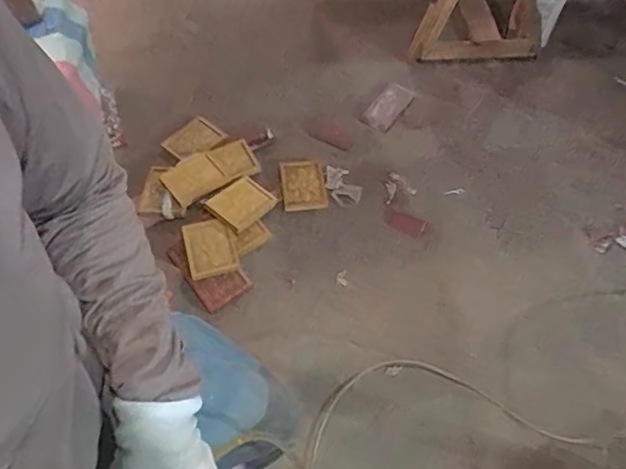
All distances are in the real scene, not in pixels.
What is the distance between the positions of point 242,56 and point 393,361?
4.403 ft

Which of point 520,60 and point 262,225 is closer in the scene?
point 262,225

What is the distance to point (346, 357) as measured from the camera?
1.353m

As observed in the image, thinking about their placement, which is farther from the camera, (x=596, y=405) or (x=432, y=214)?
(x=432, y=214)

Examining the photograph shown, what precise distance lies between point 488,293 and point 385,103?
78.0 centimetres

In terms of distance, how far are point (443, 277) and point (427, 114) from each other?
630 millimetres

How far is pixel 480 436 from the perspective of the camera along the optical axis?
121.0 centimetres

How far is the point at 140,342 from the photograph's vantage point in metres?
0.387

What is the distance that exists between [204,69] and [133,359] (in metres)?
1.865

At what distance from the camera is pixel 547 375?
1.275 metres

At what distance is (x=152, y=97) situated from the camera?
210.9cm

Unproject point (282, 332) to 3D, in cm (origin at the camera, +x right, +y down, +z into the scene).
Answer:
(-8.1, 26.6, 139.1)

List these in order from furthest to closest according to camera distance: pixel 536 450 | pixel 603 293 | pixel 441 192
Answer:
pixel 441 192 > pixel 603 293 > pixel 536 450

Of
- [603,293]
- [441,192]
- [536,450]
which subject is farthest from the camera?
[441,192]

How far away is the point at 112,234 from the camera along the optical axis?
1.335 feet

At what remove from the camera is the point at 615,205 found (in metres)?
1.531

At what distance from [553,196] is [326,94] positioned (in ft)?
2.912

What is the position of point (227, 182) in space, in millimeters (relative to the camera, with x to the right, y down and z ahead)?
(-262, -162, 1604)

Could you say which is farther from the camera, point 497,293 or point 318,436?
point 497,293

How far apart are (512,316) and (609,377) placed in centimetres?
28.5

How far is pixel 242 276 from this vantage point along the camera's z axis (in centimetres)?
145.4

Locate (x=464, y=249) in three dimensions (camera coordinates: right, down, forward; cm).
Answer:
(46.7, 4.6, 152.5)

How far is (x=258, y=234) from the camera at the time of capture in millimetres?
1522
